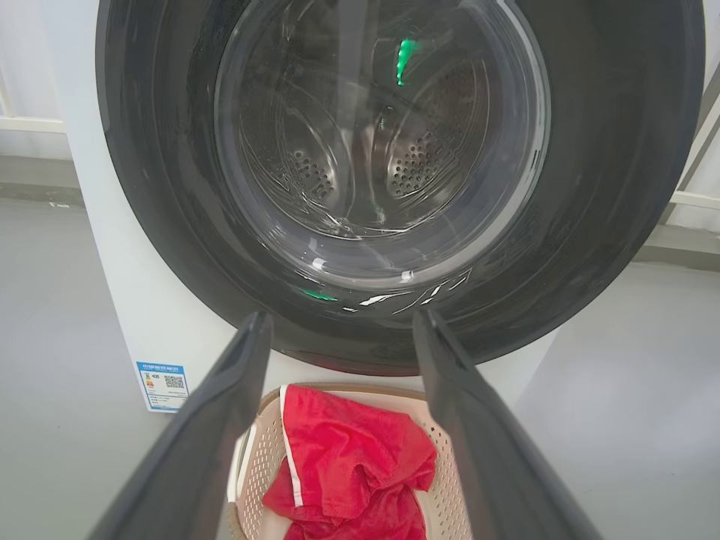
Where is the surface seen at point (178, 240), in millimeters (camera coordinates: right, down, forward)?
(-205, -33, 400)

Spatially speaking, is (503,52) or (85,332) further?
(85,332)

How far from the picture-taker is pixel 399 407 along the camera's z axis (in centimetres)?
53.5

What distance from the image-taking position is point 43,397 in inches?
21.03

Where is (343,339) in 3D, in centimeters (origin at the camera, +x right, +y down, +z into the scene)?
(-2.3, 9.3, 48.1)

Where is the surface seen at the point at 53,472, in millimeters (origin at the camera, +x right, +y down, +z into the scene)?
(-423, 279, 452)

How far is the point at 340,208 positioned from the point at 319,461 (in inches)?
13.48

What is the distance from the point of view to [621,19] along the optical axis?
0.975ft

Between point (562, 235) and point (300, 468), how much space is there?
0.441 meters

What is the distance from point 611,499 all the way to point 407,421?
0.404 m

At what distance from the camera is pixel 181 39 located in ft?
1.074

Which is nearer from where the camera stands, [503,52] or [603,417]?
[503,52]

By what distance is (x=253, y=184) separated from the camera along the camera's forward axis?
0.424 m

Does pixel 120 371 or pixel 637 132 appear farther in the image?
pixel 120 371

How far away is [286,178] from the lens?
0.427m

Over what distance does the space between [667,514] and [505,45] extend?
0.785m

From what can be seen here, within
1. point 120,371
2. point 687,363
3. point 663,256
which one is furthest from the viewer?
point 663,256

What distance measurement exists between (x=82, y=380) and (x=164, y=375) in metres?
0.181

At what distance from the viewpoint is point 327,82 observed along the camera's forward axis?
14.95 inches

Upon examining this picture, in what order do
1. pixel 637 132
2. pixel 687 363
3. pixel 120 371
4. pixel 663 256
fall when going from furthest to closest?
pixel 663 256, pixel 687 363, pixel 120 371, pixel 637 132

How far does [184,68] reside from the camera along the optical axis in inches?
13.47

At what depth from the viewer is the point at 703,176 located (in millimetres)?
1353

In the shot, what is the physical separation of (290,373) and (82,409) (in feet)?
1.117
